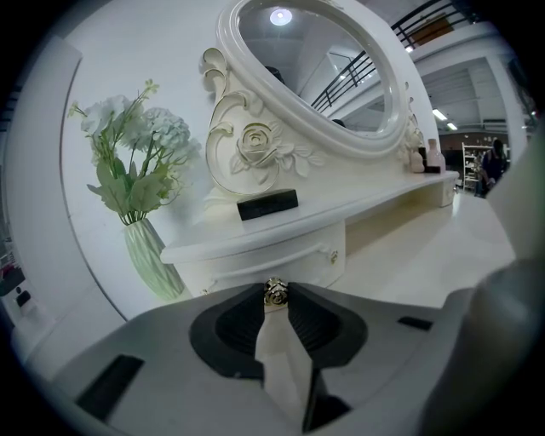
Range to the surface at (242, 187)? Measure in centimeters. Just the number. 20.7
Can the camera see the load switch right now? no
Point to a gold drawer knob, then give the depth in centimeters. (275, 290), 10.0 centimetres
